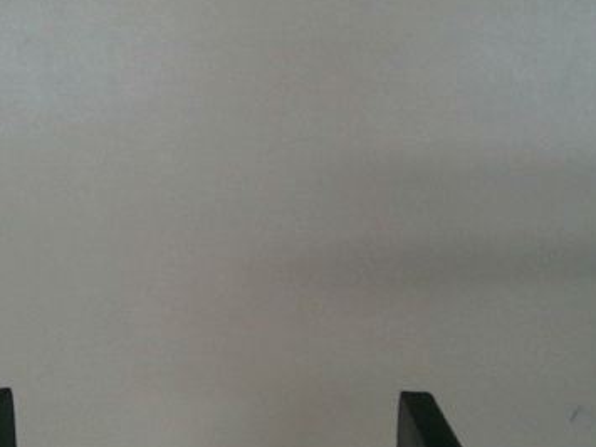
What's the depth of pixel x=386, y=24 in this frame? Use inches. 24.1
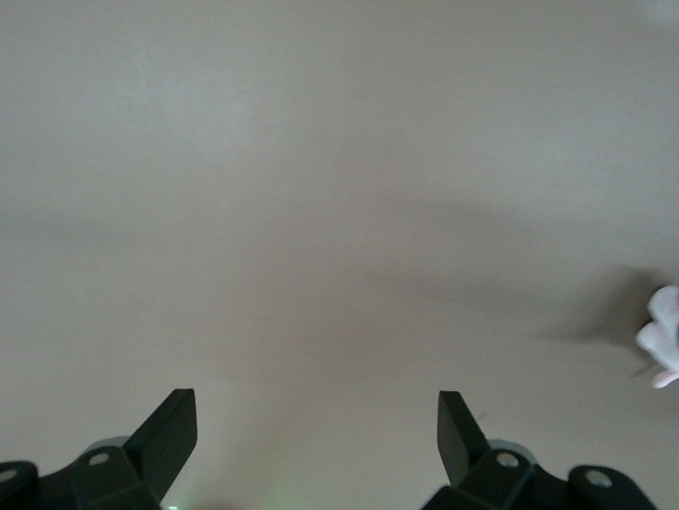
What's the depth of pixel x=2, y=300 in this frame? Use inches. 22.9
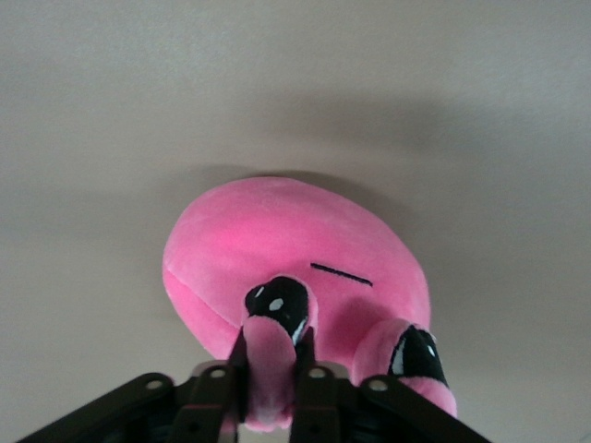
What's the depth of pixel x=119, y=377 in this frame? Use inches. 14.5
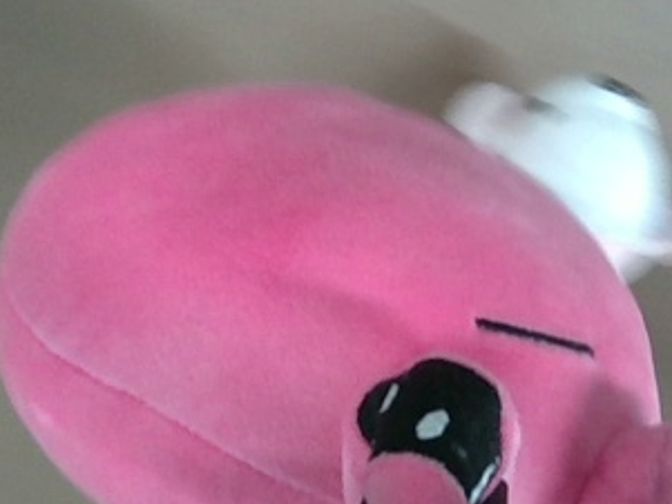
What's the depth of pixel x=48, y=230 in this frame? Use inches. 8.1
